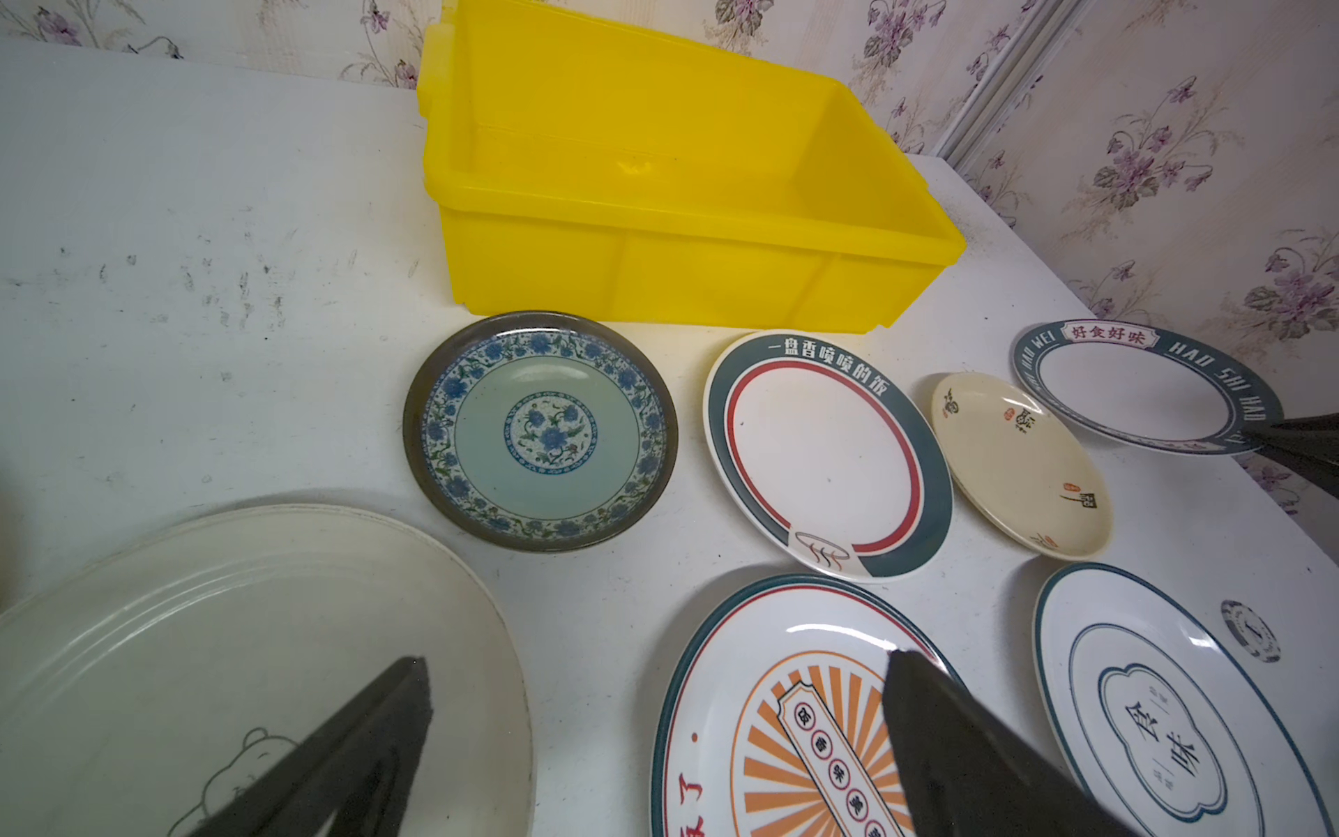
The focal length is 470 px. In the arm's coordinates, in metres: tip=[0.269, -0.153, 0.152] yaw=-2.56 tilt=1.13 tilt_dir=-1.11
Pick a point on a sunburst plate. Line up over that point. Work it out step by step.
Sunburst plate: pixel (790, 724)
Where the gripper would land: (578, 743)
Gap right in the picture ≈ 0.100 m
Gap up in the picture ≈ 0.008 m
Picture right, in the arm's axes = (cos(yaw), sin(yaw)) = (cos(-2.56), sin(-2.56)) = (-0.836, -0.549)
Picture up, in the arm's axes = (-sin(yaw), cos(yaw)) = (0.549, -0.836)
Move = gap right × picture right + gap up × picture up = 0.100 × (-0.836, -0.549) + 0.008 × (0.549, -0.836) = (-0.079, -0.062) m
New position = tip + move = (0.269, -0.153) + (-0.079, -0.062) = (0.190, -0.215) m
Distance to move = √((-0.079)² + (-0.062)²) = 0.100 m
Lined up before moving (within 0.02 m)? 0.100 ≥ 0.02, so no
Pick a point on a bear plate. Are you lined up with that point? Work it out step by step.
Bear plate: pixel (217, 653)
Where the gripper would land: (578, 743)
Gap right in the picture ≈ -0.147 m
Gap up in the picture ≈ 0.026 m
Picture right, in the arm's axes = (cos(yaw), sin(yaw)) = (cos(-2.56), sin(-2.56)) = (-0.836, -0.549)
Picture up, in the arm's axes = (-sin(yaw), cos(yaw)) = (0.549, -0.836)
Move = gap right × picture right + gap up × picture up = -0.147 × (-0.836, -0.549) + 0.026 × (0.549, -0.836) = (0.137, 0.059) m
New position = tip + move = (0.269, -0.153) + (0.137, 0.059) = (0.406, -0.094) m
Distance to move = √(0.137² + 0.059²) = 0.149 m
Lined up (within 0.02 m)? 0.149 ≥ 0.02, so no
